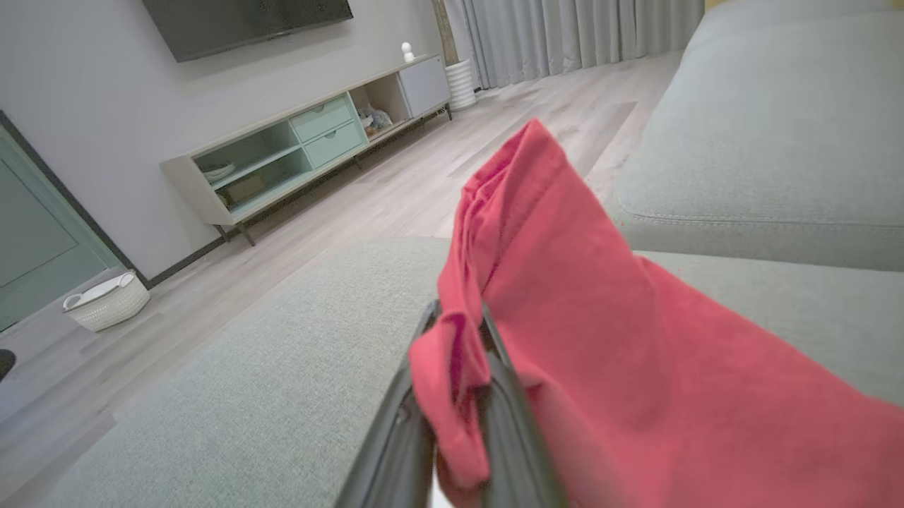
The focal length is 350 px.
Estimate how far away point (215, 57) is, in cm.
182.3
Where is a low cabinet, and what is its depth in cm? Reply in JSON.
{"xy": [311, 147], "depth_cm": 193.8}
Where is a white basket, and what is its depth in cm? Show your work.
Location: (106, 300)
Edges: (98, 284), (116, 324)
Apparent size = sqrt((116 - 98)^2 + (324 - 284)^2) = 44 px
Physical size ≈ 20.5 cm
Distance from the camera = focal length * physical size / apparent size = 350 * 20.5 / 44 = 163.1 cm
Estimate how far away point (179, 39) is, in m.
1.618
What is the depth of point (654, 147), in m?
0.527
